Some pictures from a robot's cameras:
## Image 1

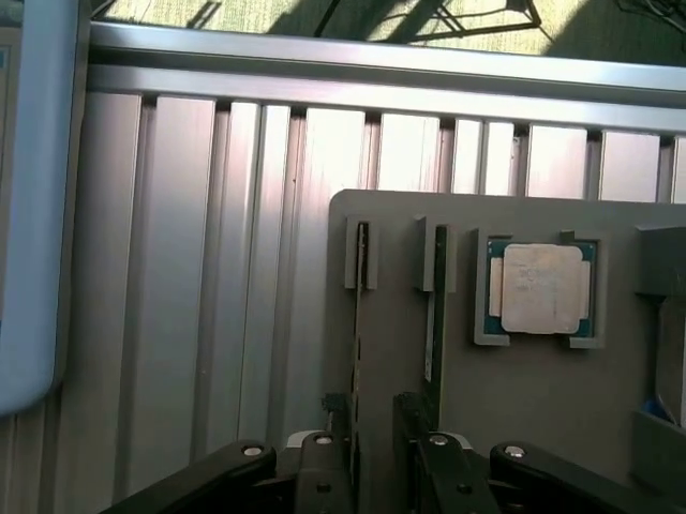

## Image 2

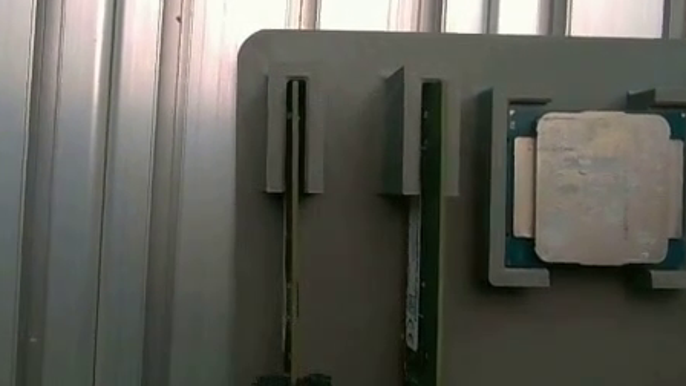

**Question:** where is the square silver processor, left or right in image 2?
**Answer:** right

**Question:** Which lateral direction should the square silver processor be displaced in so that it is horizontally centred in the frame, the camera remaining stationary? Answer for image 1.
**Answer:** left

